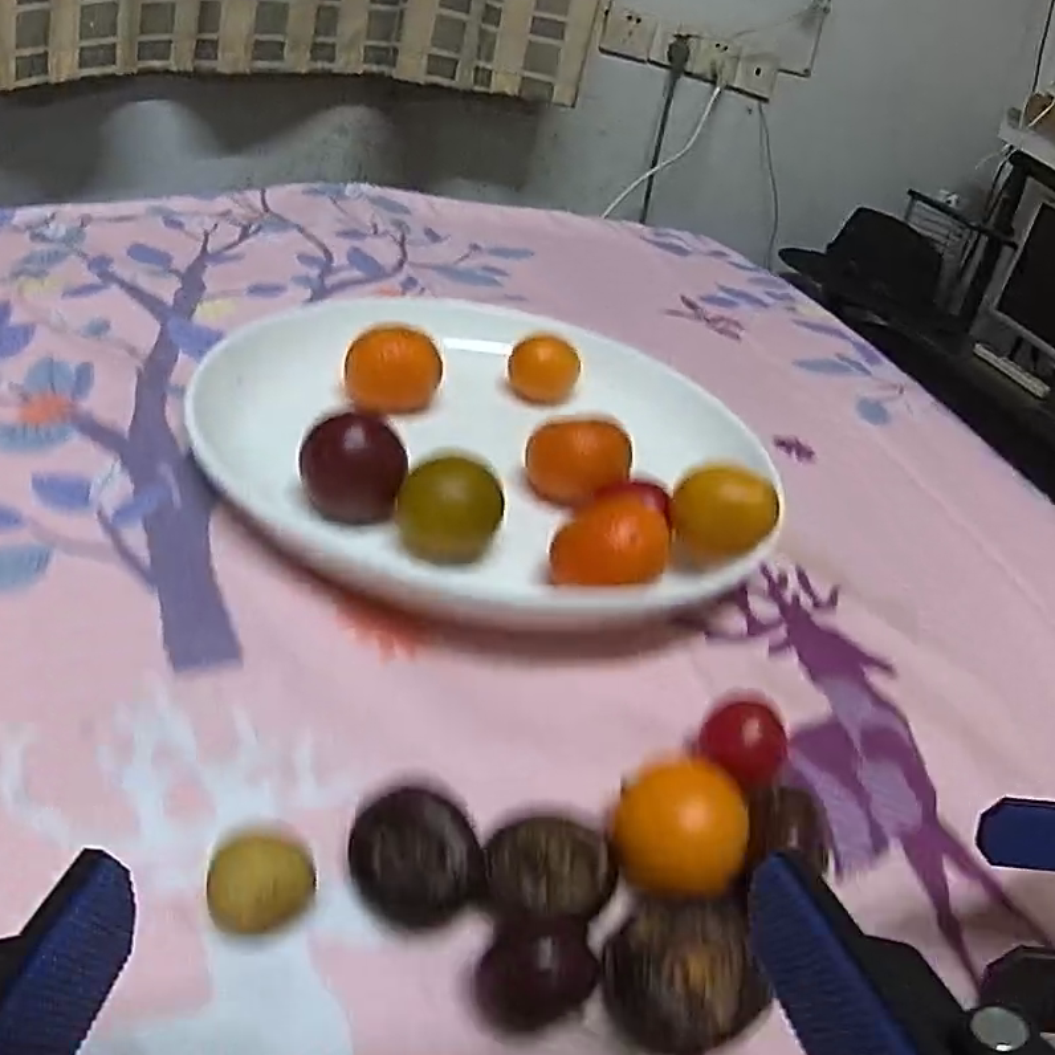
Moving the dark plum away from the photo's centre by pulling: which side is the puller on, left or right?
Left
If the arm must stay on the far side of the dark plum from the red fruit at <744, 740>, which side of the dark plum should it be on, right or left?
Left
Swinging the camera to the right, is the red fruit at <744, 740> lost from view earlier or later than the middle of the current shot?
Later
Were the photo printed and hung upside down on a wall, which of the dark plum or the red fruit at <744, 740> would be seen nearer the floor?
The dark plum
